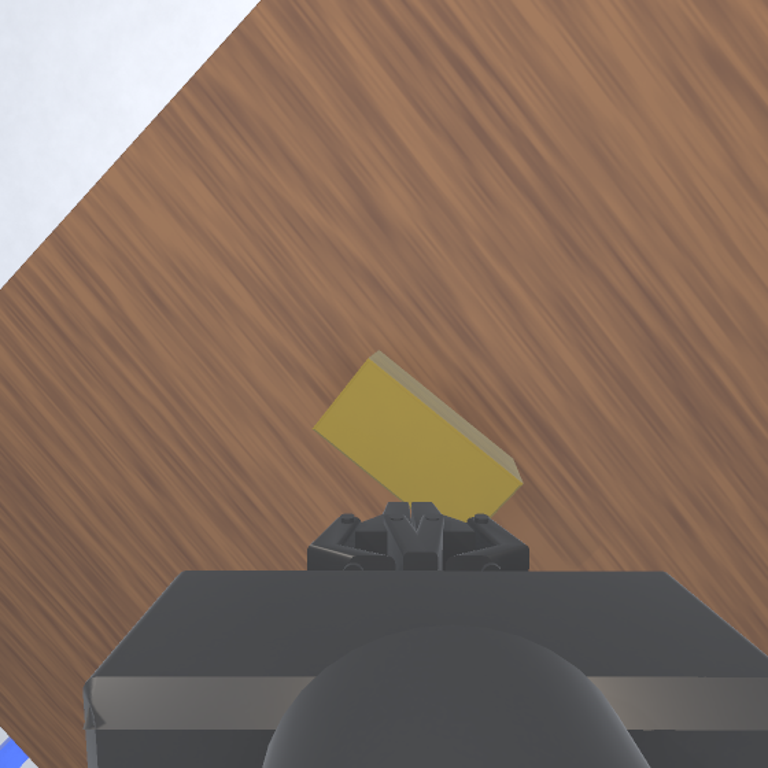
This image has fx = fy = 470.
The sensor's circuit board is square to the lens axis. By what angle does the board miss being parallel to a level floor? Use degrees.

13°

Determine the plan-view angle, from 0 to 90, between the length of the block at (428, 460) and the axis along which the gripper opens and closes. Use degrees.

38°

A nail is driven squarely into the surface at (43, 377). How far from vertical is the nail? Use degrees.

0°

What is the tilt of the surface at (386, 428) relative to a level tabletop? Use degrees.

0°

